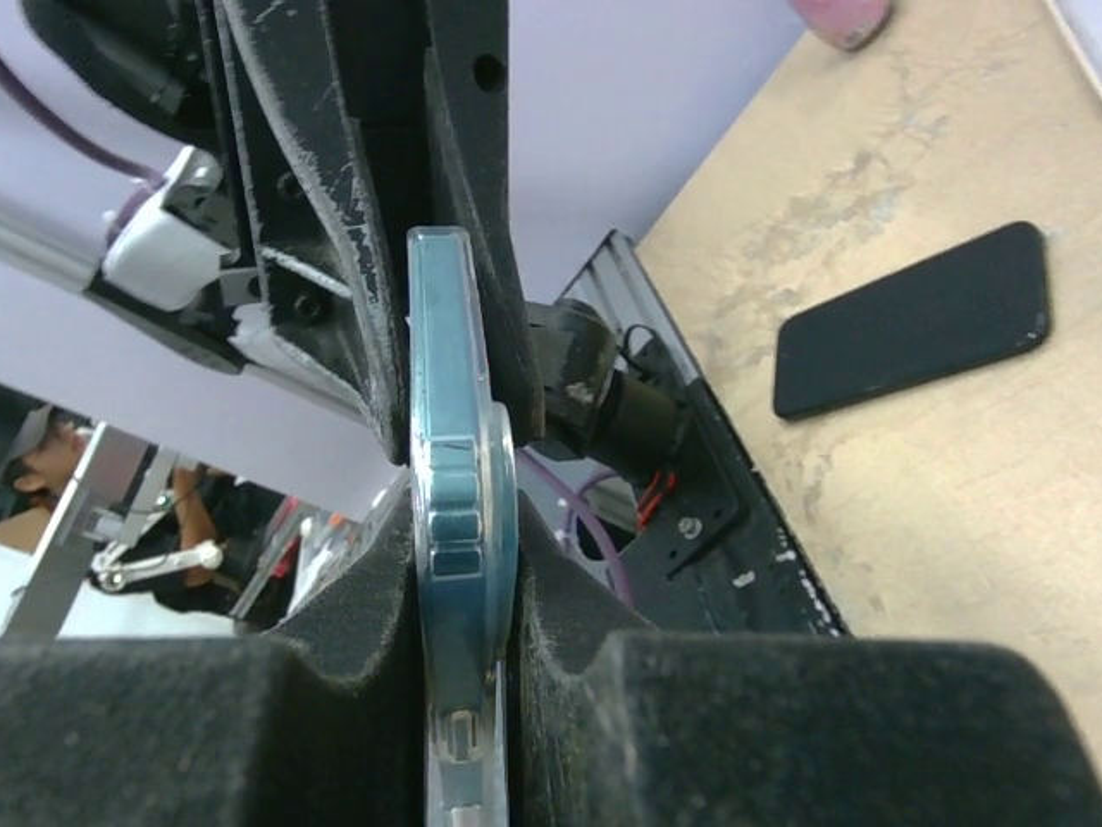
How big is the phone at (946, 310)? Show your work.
Real size ≈ 14.2 cm
Edge pixels: (776, 364), (1045, 279)
Size in pixels = √((1045 − 776)² + (364 − 279)²) = 282 px
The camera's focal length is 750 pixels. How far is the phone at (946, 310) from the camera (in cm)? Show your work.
Depth = focal length × real size ÷ size in pixels = 750 × 14.2 ÷ 282 = 37.8 cm
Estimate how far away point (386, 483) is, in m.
1.09
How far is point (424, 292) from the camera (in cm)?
11.5
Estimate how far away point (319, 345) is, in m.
0.18
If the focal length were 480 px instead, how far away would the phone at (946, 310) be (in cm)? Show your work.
Depth = focal length × real size ÷ size in pixels = 480 × 14.2 ÷ 282 = 24.2 cm
